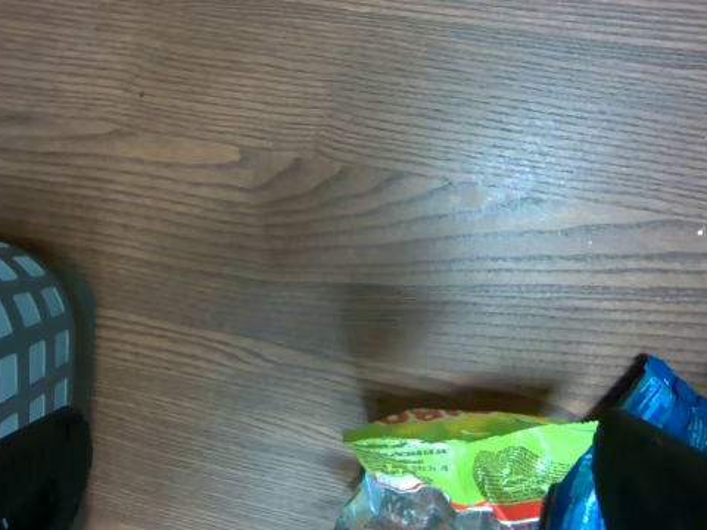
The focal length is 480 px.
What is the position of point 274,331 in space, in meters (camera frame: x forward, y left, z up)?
(0.316, 0.053, -0.044)

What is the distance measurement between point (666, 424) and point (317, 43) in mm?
300

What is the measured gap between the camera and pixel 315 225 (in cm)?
30.4

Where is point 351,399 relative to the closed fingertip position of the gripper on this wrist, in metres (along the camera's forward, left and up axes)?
(0.223, -0.003, -0.056)

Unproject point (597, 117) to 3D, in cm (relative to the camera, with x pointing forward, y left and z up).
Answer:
(28.0, -14.1, 8.6)

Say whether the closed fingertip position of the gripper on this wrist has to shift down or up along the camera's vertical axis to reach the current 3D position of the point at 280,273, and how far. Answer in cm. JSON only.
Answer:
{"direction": "up", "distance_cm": 2.9}

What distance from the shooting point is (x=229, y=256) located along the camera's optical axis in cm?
31.2

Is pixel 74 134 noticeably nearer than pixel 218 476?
Yes

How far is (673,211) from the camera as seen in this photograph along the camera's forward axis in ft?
0.931

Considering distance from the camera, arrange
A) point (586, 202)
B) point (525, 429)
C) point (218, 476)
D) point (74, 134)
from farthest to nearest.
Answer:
1. point (218, 476)
2. point (74, 134)
3. point (586, 202)
4. point (525, 429)

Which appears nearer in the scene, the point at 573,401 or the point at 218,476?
the point at 573,401

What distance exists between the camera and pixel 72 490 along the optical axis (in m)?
0.087

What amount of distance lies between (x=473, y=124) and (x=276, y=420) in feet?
0.755

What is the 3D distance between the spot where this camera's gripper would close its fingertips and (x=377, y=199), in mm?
217

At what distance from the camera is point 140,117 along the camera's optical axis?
0.305 m

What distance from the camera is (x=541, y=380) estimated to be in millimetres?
305

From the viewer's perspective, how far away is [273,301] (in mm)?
314

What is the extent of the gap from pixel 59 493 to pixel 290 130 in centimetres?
24.8

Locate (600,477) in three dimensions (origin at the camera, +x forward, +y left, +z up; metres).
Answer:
(0.089, -0.045, -0.039)

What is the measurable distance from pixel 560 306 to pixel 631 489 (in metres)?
0.233

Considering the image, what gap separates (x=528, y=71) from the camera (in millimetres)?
280

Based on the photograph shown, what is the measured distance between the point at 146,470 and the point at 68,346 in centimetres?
11.9

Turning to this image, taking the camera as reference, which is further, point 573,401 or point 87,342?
point 87,342

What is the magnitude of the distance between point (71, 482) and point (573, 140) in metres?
0.290

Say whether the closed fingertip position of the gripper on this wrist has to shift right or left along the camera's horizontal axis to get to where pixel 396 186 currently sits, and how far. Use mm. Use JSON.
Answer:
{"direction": "right", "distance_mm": 31}

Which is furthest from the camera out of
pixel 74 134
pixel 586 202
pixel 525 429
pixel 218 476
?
pixel 218 476

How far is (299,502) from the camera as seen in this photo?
333mm
